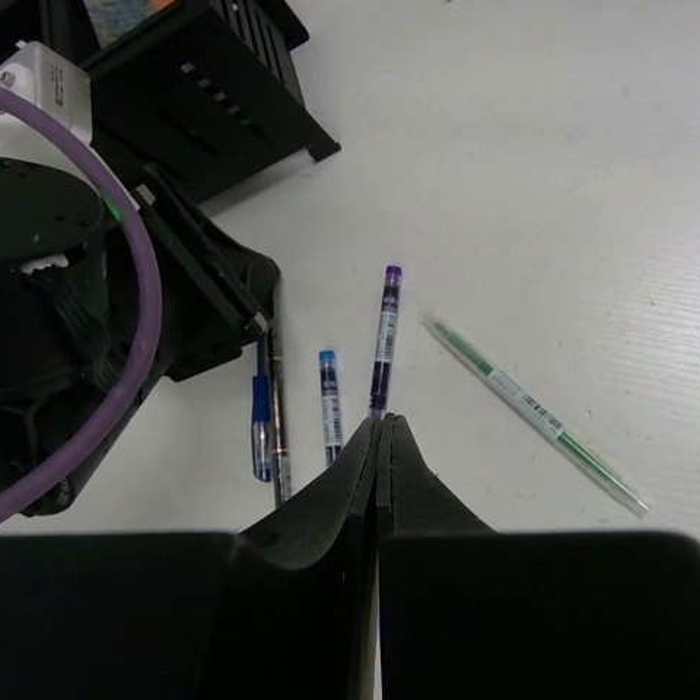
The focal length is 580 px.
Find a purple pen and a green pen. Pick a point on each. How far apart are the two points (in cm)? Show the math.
Purple pen: at (393, 277), depth ≈ 34.3 cm
Green pen: at (499, 382), depth ≈ 30.8 cm
Offset across the image ≈ 8.4 cm
Depth offset = 34.3 - 30.8 = 3.5 cm
Straight-line distance = √(offset across the image² + depth offset²) = √(8.4² + 3.5²) = 9.1 cm
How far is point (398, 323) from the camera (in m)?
0.34
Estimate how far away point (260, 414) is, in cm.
35.8
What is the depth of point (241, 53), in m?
0.29
